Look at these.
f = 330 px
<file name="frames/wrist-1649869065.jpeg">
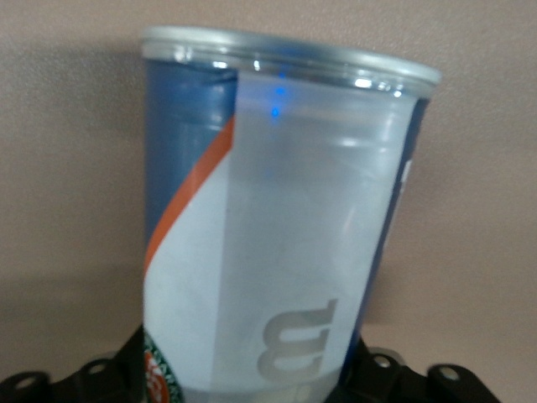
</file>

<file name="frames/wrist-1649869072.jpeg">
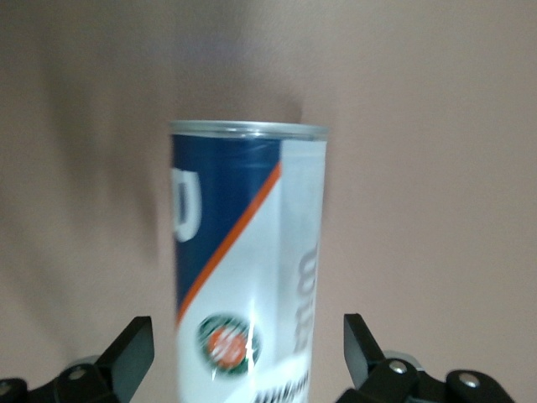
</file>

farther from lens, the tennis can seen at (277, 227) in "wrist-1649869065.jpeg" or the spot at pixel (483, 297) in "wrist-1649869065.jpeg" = the spot at pixel (483, 297) in "wrist-1649869065.jpeg"
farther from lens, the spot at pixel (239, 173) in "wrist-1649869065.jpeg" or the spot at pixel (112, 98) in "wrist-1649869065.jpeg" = the spot at pixel (112, 98) in "wrist-1649869065.jpeg"
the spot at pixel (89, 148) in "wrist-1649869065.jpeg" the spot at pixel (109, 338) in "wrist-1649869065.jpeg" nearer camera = the spot at pixel (89, 148) in "wrist-1649869065.jpeg"
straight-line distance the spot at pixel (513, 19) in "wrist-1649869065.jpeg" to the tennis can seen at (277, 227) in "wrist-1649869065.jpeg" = 4.4 in
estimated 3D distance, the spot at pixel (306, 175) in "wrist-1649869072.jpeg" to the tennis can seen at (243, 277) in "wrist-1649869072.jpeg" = 1.8 in
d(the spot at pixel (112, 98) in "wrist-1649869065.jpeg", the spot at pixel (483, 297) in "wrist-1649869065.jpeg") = 7.4 in
